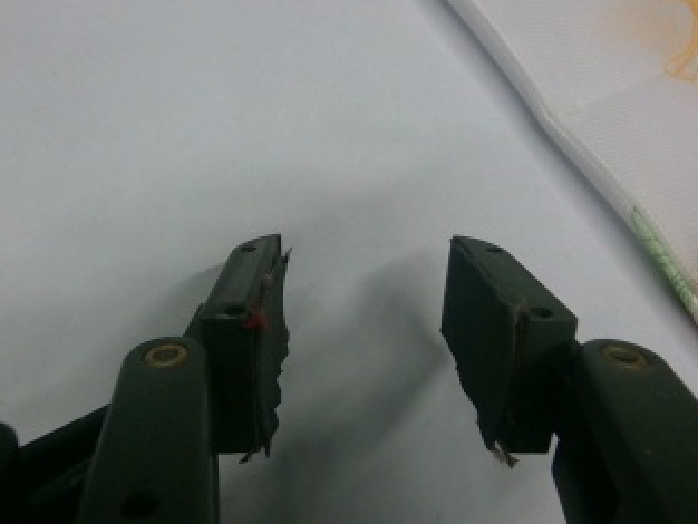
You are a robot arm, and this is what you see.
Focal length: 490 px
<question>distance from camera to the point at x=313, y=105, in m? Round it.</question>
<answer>around 0.16 m</answer>
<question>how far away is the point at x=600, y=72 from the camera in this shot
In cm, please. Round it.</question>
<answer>around 18 cm</answer>
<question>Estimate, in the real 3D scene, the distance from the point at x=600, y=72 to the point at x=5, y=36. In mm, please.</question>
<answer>around 205 mm</answer>
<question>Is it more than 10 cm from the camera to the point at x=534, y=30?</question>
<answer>yes</answer>
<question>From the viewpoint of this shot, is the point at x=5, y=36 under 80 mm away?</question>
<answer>no</answer>
